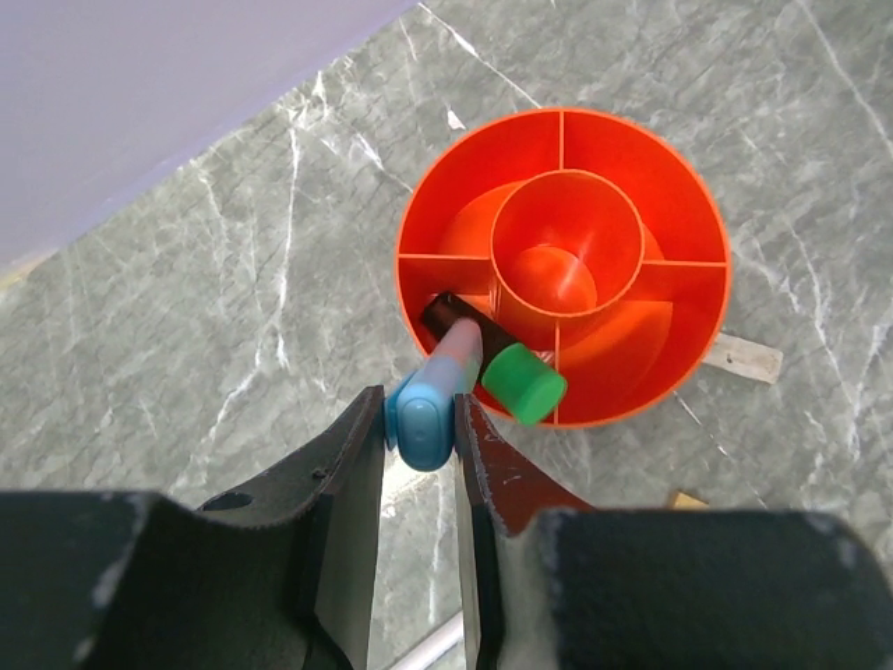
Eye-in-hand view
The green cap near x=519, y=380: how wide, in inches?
~1.3 in

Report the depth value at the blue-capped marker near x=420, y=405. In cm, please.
~12.8 cm

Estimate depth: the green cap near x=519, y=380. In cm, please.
~23.0 cm

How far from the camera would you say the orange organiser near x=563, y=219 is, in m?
~0.260 m

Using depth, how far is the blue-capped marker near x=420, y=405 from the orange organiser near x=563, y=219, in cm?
~16.2 cm

